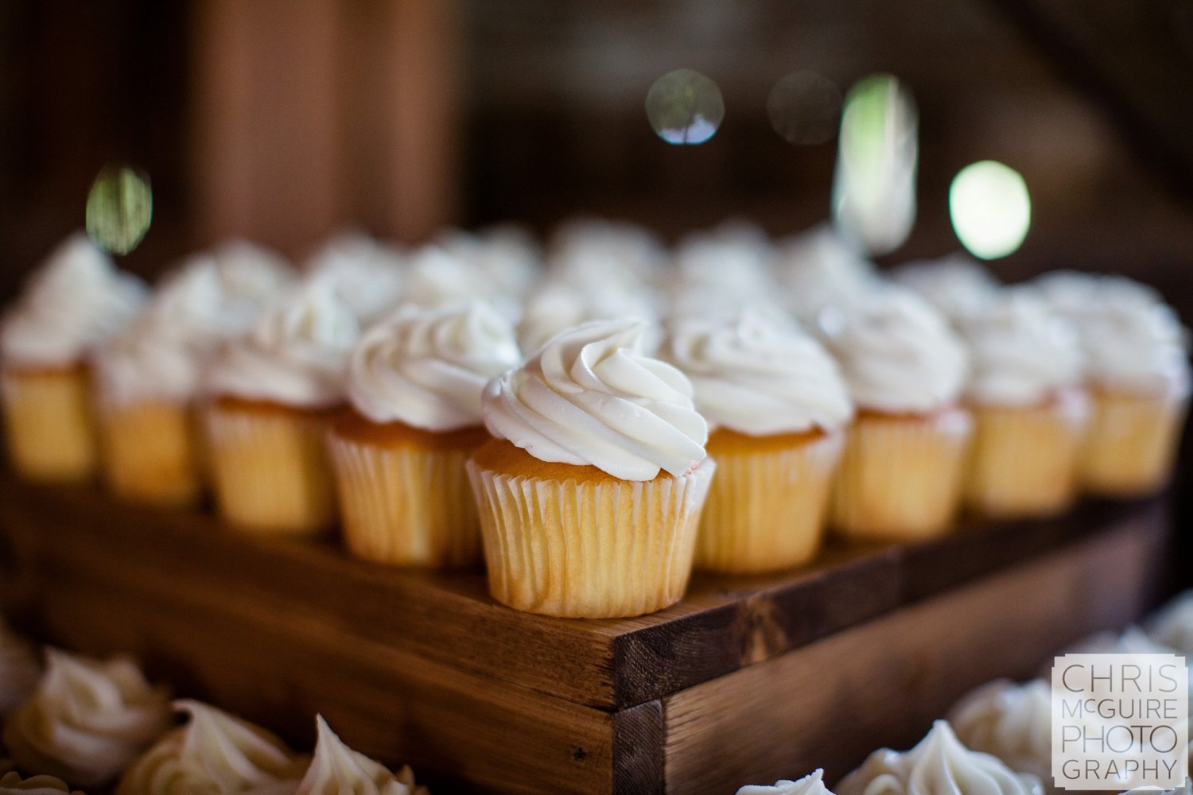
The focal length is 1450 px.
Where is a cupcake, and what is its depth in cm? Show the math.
Pixel: (589, 477)
Opposite edges: (582, 615), (601, 322)
Size in the image = √((601 − 582)² + (615 − 322)²) = 294 px
True size ≈ 8.2 cm
Distance = focal length × true size ÷ size in the image = 1450 × 8.2 ÷ 294 = 40.4 cm
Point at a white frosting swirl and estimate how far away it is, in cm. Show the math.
Pixel: (599, 404)
Opposite edges: (489, 383), (706, 425)
Size in the image = √((706 − 489)² + (425 − 383)²) = 221 px
True size ≈ 6.2 cm
Distance = focal length × true size ÷ size in the image = 1450 × 6.2 ÷ 221 = 40.7 cm
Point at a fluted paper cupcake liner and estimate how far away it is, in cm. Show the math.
Pixel: (589, 540)
Opposite edges: (484, 542), (694, 540)
Size in the image = √((694 − 484)² + (542 − 540)²) = 210 px
True size ≈ 5.9 cm
Distance = focal length × true size ÷ size in the image = 1450 × 5.9 ÷ 210 = 40.7 cm
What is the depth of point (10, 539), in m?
0.598
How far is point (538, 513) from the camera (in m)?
0.403
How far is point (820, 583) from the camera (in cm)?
45.0
